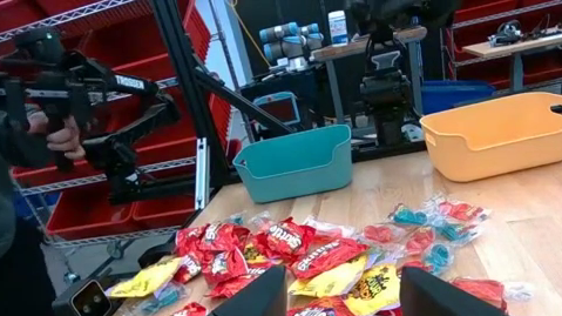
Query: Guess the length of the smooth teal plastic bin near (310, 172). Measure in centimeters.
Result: Measured along its longest side, the smooth teal plastic bin near (310, 172) is about 18.3 centimeters.
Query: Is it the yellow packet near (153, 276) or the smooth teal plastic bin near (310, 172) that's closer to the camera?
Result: Of the yellow packet near (153, 276) and the smooth teal plastic bin near (310, 172), nearest the camera position is the yellow packet.
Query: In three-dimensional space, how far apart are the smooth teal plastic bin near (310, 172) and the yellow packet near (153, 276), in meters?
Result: distance from the smooth teal plastic bin near (310, 172) to the yellow packet near (153, 276) is roughly 0.285 meters
